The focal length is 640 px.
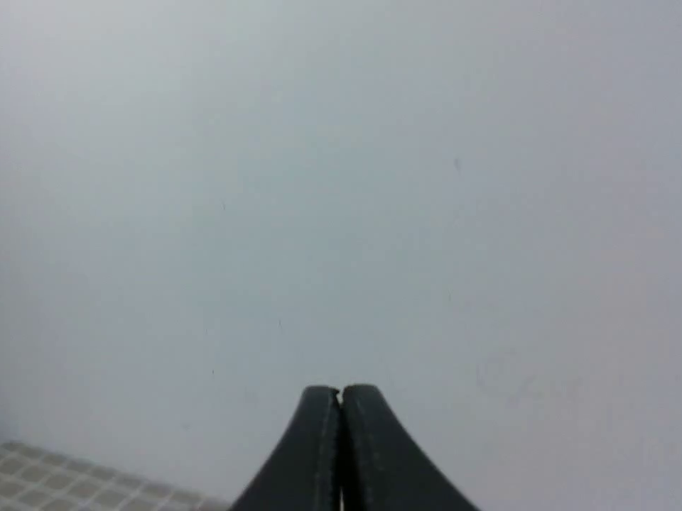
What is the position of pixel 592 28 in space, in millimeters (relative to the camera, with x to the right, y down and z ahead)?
(152, -138, 402)

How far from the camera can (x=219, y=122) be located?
0.51 meters

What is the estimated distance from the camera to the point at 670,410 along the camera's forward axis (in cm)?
45.0

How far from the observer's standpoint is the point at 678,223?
418 millimetres

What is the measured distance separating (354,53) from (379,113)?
45 millimetres

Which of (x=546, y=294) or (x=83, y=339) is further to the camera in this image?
(x=83, y=339)

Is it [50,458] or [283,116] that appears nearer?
[283,116]

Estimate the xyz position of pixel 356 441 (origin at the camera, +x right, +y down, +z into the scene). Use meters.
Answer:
(0.002, 0.027, 0.094)

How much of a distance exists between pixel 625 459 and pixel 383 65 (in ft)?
1.08

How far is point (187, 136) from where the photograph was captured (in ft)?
1.73

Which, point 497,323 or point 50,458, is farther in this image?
point 50,458

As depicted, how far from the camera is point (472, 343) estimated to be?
0.49 metres

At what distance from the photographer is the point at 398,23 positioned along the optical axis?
440mm

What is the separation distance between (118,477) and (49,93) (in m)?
0.39

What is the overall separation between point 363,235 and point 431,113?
0.10 metres

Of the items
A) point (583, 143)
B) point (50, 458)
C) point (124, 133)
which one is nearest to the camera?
point (583, 143)

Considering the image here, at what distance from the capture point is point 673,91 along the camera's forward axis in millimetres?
398

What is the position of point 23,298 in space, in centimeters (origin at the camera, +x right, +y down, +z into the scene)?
(-32.9, 4.5, 66.0)

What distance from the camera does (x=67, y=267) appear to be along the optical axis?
0.62m

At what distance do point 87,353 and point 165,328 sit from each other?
111 millimetres

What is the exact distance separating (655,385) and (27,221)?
0.56 m

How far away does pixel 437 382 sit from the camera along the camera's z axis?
50.9 centimetres

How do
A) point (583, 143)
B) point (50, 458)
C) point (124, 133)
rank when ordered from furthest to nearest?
1. point (50, 458)
2. point (124, 133)
3. point (583, 143)
